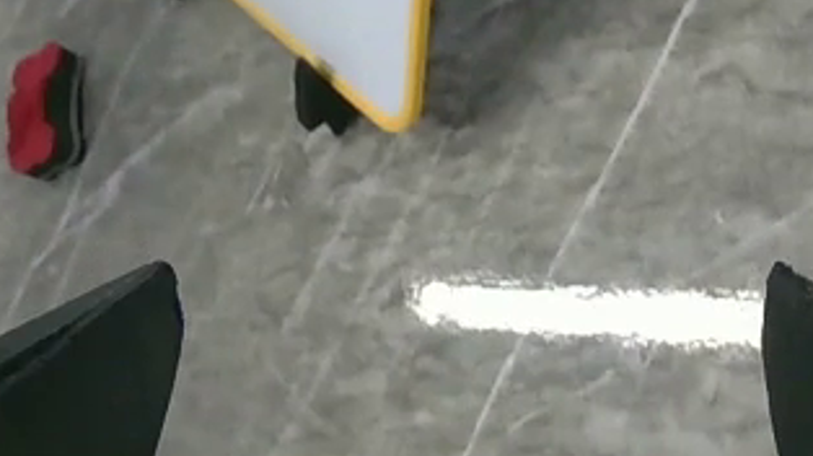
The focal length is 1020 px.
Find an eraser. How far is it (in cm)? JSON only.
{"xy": [45, 107], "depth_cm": 53.3}
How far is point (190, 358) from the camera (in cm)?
46.1
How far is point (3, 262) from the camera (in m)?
0.55
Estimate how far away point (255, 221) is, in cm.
46.6
